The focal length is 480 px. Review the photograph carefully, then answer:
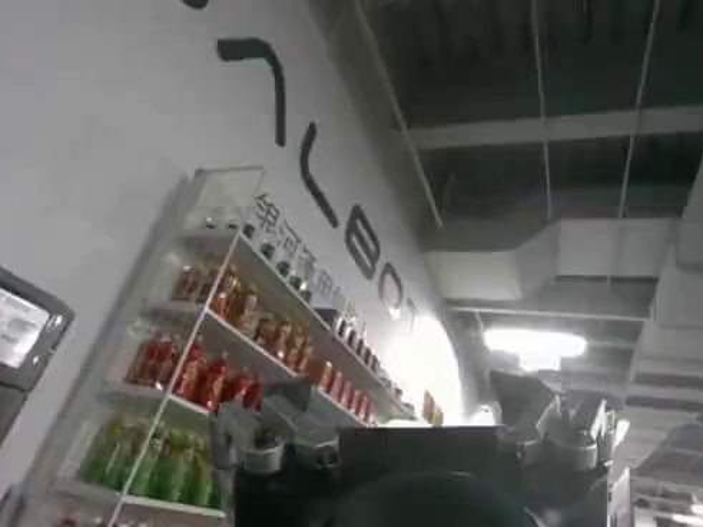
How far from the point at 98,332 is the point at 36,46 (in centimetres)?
98.6

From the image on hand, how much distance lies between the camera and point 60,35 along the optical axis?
5.423ft

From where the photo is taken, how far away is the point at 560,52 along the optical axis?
3.861 m

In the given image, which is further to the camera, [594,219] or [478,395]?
[478,395]

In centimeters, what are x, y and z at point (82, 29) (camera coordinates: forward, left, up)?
(171.6, 93.3, 81.2)

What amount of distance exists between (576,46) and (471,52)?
851 millimetres

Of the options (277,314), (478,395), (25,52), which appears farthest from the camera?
(478,395)

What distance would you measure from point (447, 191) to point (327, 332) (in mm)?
3163

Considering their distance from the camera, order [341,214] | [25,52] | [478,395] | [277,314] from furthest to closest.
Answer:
1. [478,395]
2. [341,214]
3. [277,314]
4. [25,52]

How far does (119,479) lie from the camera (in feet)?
5.406

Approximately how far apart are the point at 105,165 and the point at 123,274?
1.372ft

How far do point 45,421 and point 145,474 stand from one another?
38.1 cm

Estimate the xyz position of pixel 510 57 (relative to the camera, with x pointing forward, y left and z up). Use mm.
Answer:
(4009, -1368, 1764)

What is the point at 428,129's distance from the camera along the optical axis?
4084 millimetres

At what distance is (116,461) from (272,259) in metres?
0.973

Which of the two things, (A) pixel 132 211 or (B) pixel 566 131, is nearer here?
(A) pixel 132 211

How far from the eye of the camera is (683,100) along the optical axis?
125.46 inches

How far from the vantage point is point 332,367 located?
2.879 meters

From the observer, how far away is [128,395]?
1.729 meters

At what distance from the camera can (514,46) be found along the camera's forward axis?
3.903 m

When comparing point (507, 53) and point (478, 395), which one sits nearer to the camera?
point (507, 53)

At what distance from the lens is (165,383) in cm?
178.7

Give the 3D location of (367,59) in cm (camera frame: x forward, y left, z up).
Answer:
(378.2, -13.0, 161.4)
